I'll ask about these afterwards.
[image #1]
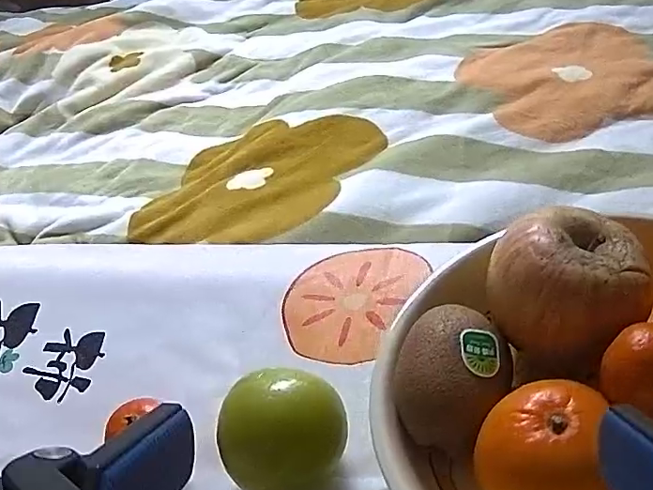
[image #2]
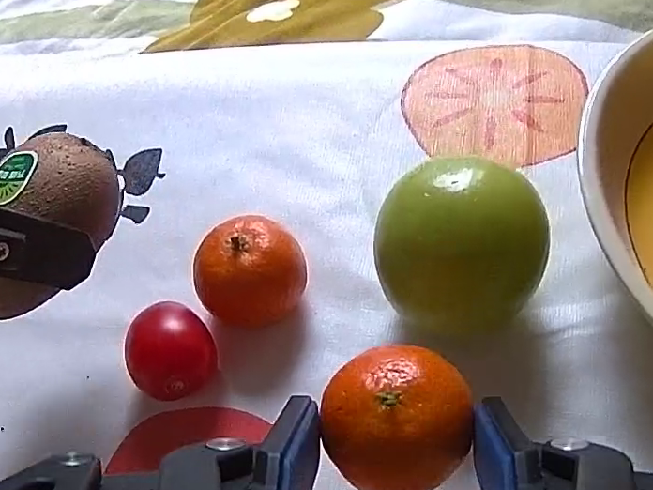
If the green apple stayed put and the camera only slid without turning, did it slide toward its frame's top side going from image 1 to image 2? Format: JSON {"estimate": "no"}
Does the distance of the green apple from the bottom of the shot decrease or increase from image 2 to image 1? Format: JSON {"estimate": "decrease"}
